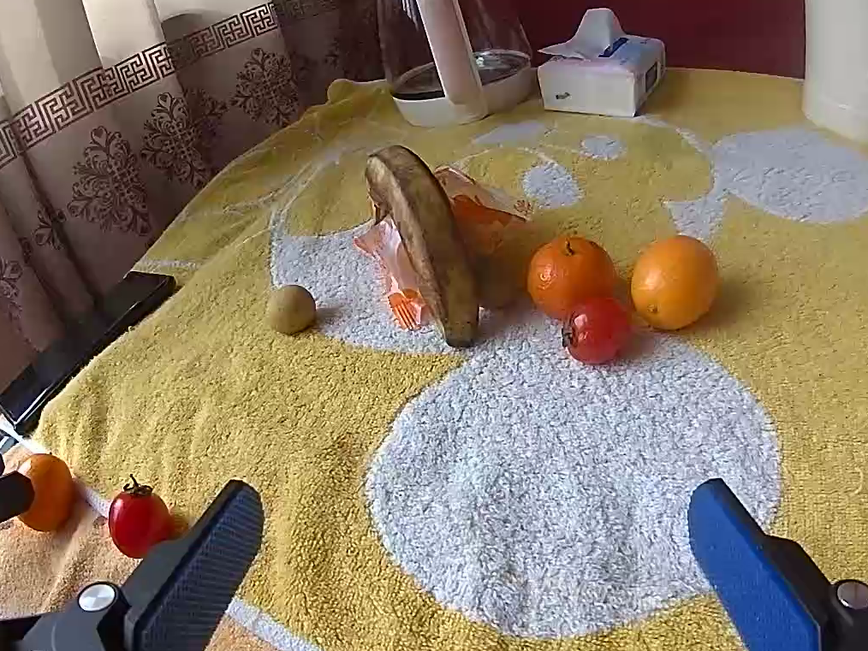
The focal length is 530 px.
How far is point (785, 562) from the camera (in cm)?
7.2
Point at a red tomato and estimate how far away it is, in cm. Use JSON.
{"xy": [597, 328], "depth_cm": 20.8}
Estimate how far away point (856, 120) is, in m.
0.330
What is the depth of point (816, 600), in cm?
6.2
